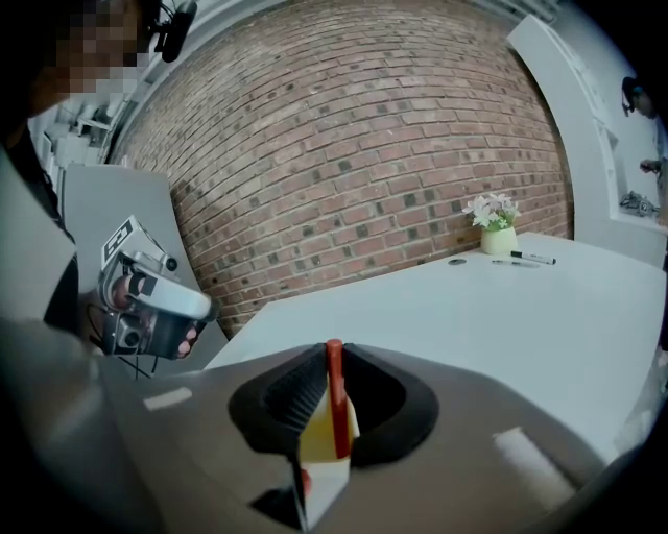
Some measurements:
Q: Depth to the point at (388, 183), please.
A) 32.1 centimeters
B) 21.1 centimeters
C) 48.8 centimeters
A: C)
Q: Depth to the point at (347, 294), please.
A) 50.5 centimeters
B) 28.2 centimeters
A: A)
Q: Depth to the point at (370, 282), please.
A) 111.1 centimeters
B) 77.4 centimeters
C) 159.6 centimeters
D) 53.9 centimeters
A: D)
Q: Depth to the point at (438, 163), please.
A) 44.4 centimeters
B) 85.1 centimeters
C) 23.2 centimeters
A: A)
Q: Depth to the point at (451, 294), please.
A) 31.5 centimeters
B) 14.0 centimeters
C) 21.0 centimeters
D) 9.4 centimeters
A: A)
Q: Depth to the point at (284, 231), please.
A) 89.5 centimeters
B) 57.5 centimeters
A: B)
